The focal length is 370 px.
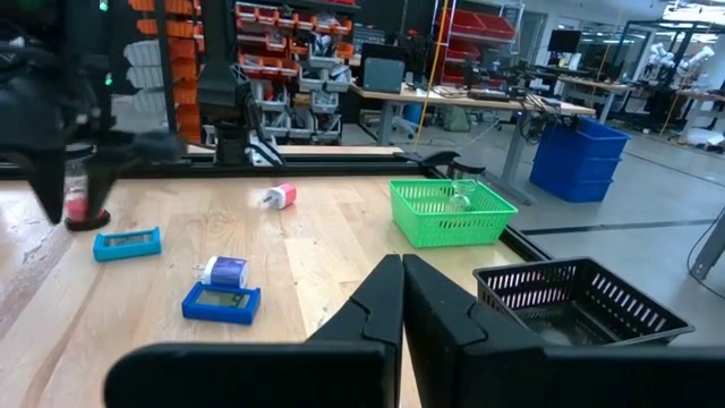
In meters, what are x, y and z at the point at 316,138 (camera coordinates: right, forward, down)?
(-0.297, 2.291, -0.418)

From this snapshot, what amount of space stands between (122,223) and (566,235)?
2633 millimetres

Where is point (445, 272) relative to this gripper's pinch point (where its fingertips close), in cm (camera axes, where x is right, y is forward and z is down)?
(8.8, 33.2, 6.2)

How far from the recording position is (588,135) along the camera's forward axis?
2.819 m

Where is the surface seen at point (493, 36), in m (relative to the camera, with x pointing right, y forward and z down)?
(1.578, 4.440, -2.060)

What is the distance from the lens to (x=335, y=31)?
2053 mm

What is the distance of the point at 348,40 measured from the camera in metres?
2.135

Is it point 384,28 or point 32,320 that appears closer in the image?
point 32,320

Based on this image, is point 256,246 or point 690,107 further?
point 690,107

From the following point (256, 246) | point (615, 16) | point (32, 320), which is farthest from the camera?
point (615, 16)

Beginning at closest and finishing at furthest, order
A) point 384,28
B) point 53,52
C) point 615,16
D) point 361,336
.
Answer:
point 361,336
point 53,52
point 384,28
point 615,16

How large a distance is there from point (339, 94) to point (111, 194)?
1.848 metres

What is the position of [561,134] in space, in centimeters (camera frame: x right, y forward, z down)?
(162.9, 300.4, -58.9)

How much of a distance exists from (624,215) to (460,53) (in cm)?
261.7

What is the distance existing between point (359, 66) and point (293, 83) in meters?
0.406

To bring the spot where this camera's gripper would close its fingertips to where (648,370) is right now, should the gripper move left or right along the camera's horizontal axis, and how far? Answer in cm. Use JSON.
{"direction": "right", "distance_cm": 1.7}

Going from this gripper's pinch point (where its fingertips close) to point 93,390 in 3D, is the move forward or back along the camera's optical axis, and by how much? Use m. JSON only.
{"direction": "forward", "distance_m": 0.150}

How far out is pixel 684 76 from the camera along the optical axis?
15.582ft

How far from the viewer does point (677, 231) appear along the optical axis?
2687 millimetres

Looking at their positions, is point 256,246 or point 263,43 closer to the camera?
point 256,246

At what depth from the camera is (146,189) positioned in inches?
21.76

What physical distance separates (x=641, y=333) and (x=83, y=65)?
54.0cm

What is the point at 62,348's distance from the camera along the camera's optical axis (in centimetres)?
28.8

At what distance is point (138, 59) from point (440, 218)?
2.465 m

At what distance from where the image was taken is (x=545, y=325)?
0.372 metres

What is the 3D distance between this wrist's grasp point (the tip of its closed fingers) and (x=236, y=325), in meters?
0.270

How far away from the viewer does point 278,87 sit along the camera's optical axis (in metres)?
2.157
